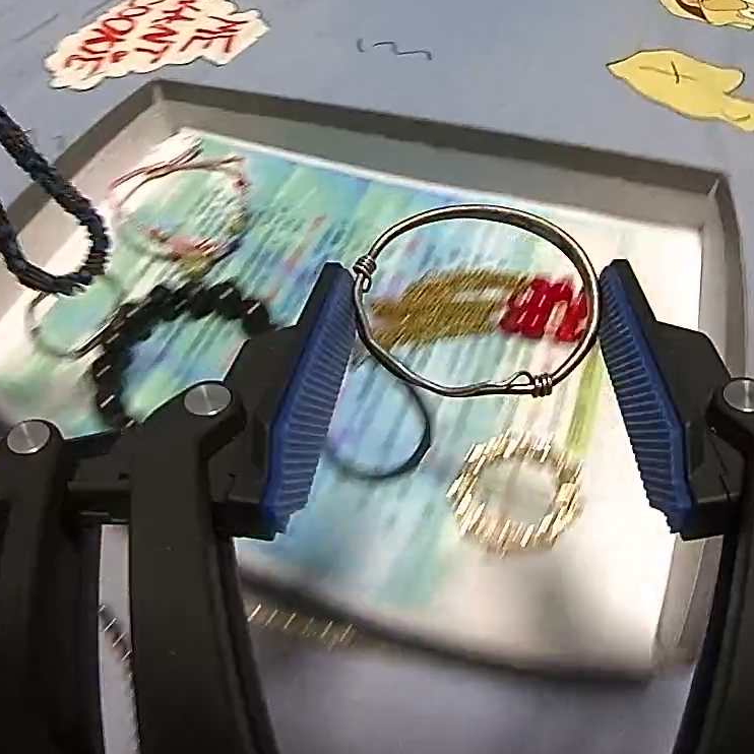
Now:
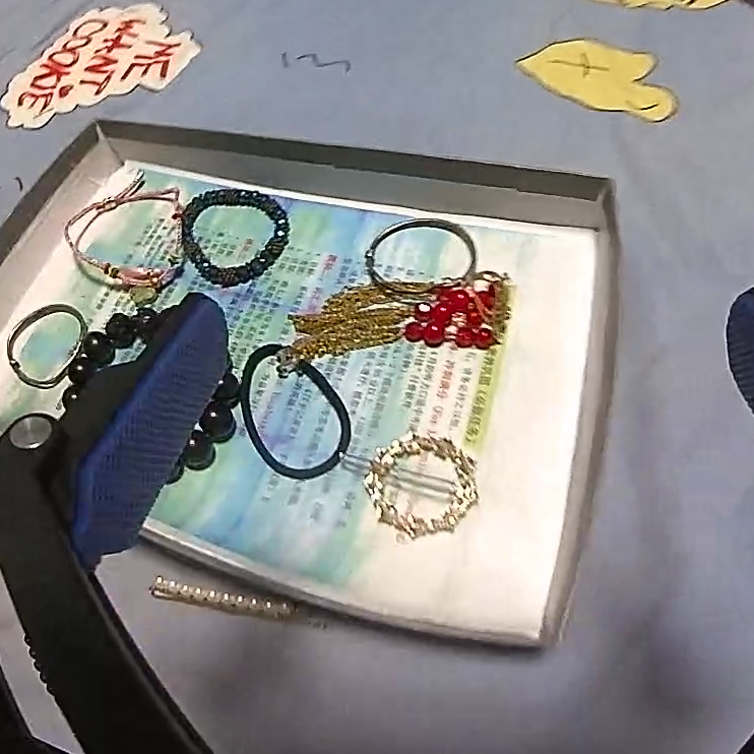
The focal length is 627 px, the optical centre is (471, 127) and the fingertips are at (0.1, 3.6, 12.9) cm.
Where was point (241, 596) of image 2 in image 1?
[295, 614]
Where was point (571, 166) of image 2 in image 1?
[684, 159]
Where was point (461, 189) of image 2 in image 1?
[563, 177]
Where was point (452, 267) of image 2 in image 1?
[550, 258]
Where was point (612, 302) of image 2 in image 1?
[731, 298]
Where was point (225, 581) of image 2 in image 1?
[273, 597]
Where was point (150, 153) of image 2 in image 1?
[212, 121]
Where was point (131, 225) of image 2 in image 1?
[184, 192]
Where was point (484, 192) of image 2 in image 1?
[587, 181]
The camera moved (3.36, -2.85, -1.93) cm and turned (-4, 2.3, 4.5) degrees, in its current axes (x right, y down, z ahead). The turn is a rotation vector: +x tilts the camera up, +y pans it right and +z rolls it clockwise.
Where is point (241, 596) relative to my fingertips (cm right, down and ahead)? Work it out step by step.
Same point in image 1: (295, 614)
Lens distortion: too large to triangulate
Depth by eye ≈ 16.2 cm
Right of the camera ≈ -8.1 cm
Down from the camera ≈ 16.4 cm
Offset = (right, down, depth) - fingertips = (-8.1, 16.4, 16.2) - (0.1, 3.6, 12.9) = (-8.2, 12.8, 3.3) cm
Would the fingertips close on that exact spot? no
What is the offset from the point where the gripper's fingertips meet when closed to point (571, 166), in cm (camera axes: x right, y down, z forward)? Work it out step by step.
Same point in image 1: (684, 159)
Lens distortion: too large to triangulate
Depth by eye ≈ 32.2 cm
Right of the camera = (x - centre x) · depth / focal length = (571 - 471) · 32.2 / 627 = 5.1 cm
Down from the camera = (y - centre y) · depth / focal length = (166 - 127) · 32.2 / 627 = 2.0 cm
Offset = (right, down, depth) - fingertips = (5.1, 2.0, 32.2) - (0.1, 3.6, 12.9) = (5.0, -1.6, 19.3) cm
Would the fingertips close on that exact spot? no
